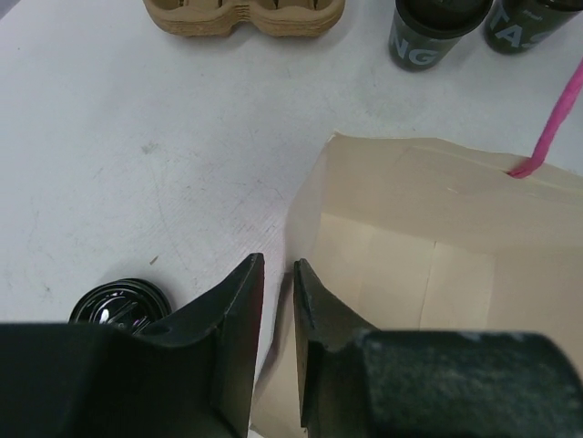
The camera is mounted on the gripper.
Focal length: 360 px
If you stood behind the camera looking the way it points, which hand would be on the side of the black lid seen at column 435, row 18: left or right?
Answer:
Right
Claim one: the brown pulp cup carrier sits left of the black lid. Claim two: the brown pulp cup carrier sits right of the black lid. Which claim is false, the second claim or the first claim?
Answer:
The second claim
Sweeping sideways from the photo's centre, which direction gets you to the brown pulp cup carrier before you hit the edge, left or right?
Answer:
Left
